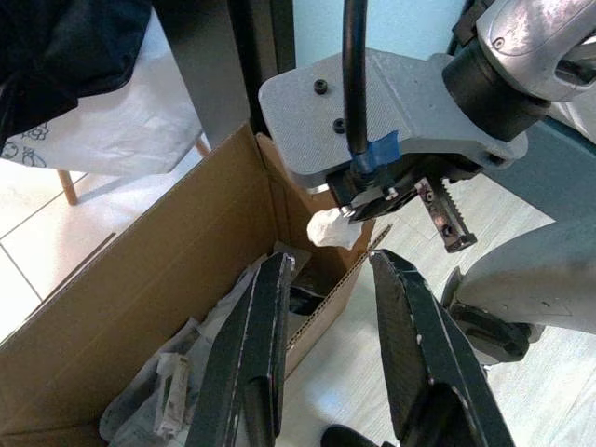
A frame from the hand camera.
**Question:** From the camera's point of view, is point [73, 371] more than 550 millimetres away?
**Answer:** Nope.

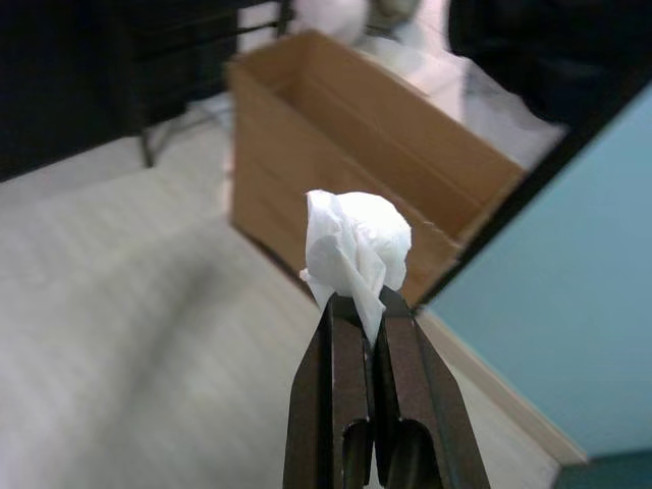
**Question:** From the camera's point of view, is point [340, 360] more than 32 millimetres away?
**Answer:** Yep.

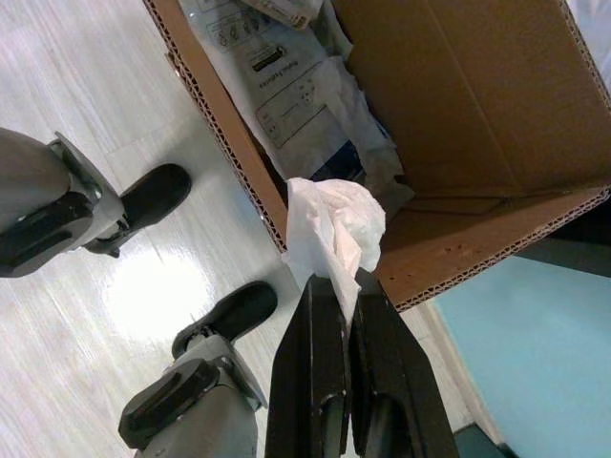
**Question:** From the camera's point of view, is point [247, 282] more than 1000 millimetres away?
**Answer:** Nope.

